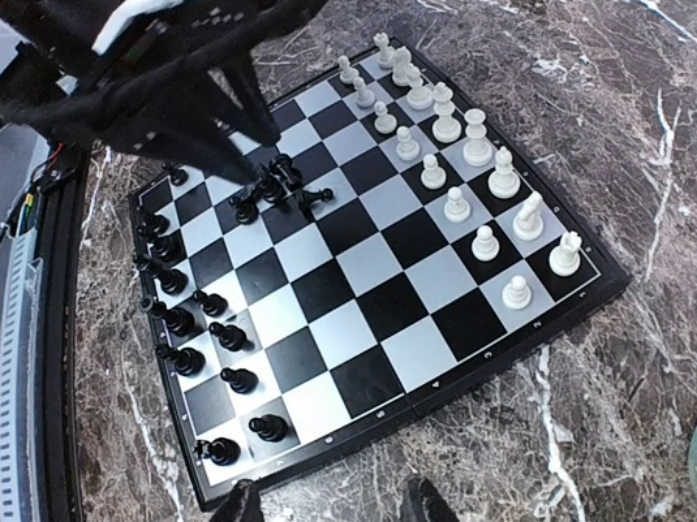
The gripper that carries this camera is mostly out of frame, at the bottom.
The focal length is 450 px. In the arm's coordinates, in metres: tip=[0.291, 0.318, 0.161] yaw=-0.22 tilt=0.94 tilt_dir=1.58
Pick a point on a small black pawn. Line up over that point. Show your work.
Small black pawn: at (242, 382)
Going straight down, the gripper lands at: (413, 485)
Error right in the image ≈ -0.093 m
Error up in the image ≈ 0.060 m
Image right, in the arm's axes = (cos(yaw), sin(yaw)) = (cos(-0.22), sin(-0.22)) = (0.976, -0.218)
Image up, in the arm's axes = (-sin(yaw), cos(yaw)) = (0.218, 0.976)
Move = error right × image right + error up × image up = -0.093 × (0.976, -0.218) + 0.060 × (0.218, 0.976) = (-0.078, 0.079) m
Goal = tip + move = (0.291, 0.318) + (-0.078, 0.079) = (0.213, 0.397) m
Distance to move = √((-0.078)² + 0.079²) = 0.111 m
Lined up already (within 0.02 m)? 0.111 ≥ 0.02, so no
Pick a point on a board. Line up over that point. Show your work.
Board: at (373, 318)
Going straight down, the gripper lands at: (413, 485)
Error right in the image ≈ -0.016 m
Error up in the image ≈ 0.095 m
Image right, in the arm's axes = (cos(yaw), sin(yaw)) = (cos(-0.22), sin(-0.22)) = (0.976, -0.218)
Image up, in the arm's axes = (-sin(yaw), cos(yaw)) = (0.218, 0.976)
Move = error right × image right + error up × image up = -0.016 × (0.976, -0.218) + 0.095 × (0.218, 0.976) = (0.005, 0.096) m
Goal = tip + move = (0.291, 0.318) + (0.005, 0.096) = (0.296, 0.414) m
Distance to move = √(0.005² + 0.096²) = 0.096 m
Lined up already (within 0.02 m)? 0.096 ≥ 0.02, so no
